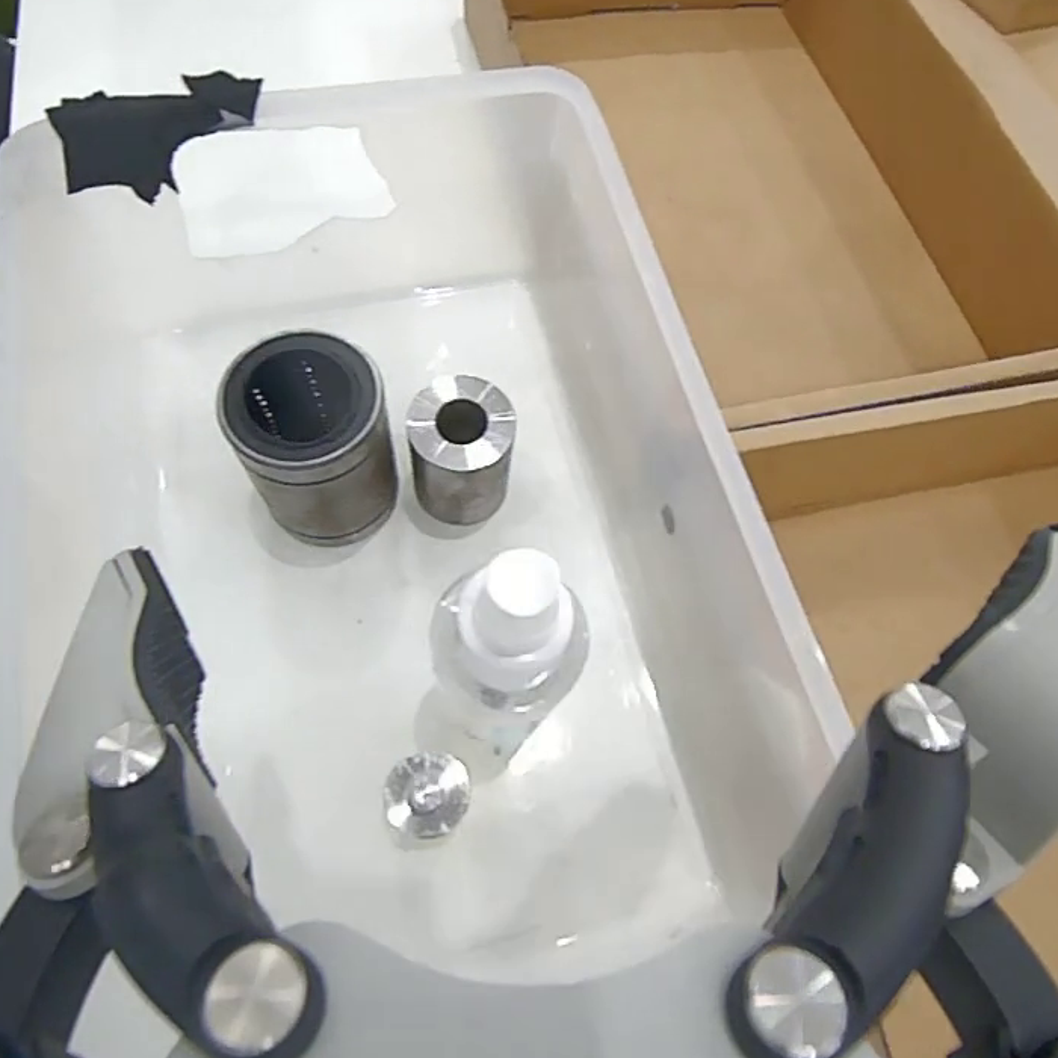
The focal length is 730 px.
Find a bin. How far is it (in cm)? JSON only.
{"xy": [659, 342], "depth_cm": 22.2}
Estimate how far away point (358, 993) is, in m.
0.06
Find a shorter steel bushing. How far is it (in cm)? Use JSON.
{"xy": [466, 445], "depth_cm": 26.5}
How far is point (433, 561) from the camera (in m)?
0.28
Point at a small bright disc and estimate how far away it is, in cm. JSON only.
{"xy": [428, 797], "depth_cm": 20.6}
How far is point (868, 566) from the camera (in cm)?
29.8
